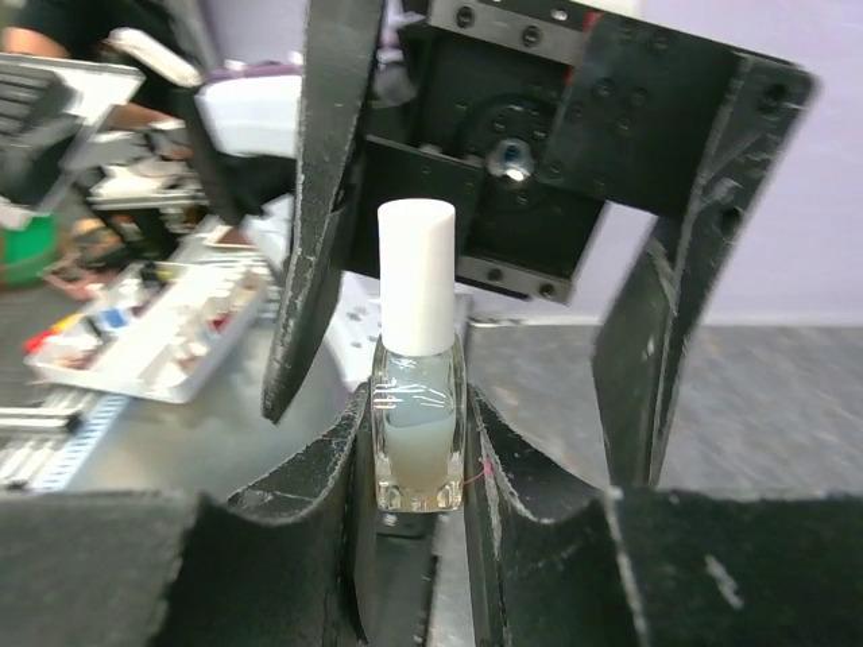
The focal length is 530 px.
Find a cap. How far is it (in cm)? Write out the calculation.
Location: (414, 228)
Edges: (416, 198), (416, 356)
Span in pixels = 356 - 198 = 158 px
Real span ~ 3.2 cm
Distance from the camera = focal length * real span / span in pixels = 530 * 3.2 / 158 = 10.7 cm
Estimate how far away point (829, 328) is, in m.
0.696
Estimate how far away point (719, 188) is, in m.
0.143
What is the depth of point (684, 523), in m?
0.033
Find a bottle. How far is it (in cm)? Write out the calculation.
Location: (418, 391)
Edges: (374, 355), (463, 355)
Span in pixels = 463 - 374 = 89 px
Real span ~ 2.0 cm
Distance from the camera = focal length * real span / span in pixels = 530 * 2.0 / 89 = 11.9 cm
